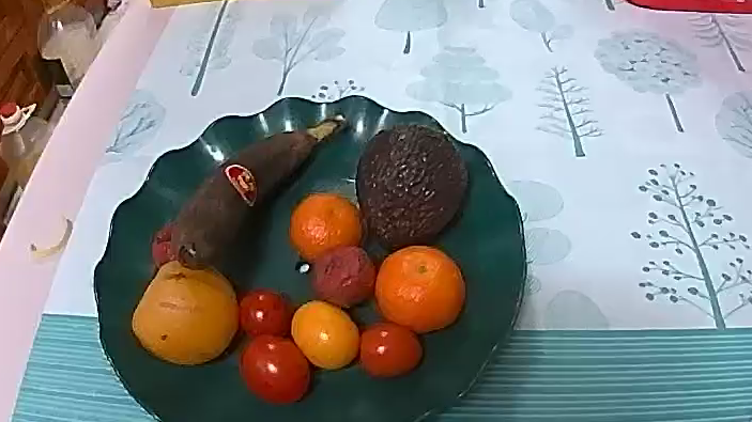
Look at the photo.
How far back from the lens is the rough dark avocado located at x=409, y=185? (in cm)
Around 34 cm
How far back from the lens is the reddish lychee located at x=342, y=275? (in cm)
Around 32 cm
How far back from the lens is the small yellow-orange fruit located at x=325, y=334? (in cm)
Around 31 cm
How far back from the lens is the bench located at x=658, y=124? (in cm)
Around 45 cm
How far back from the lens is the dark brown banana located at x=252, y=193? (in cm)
Around 36 cm
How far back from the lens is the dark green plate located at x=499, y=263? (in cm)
Around 35 cm
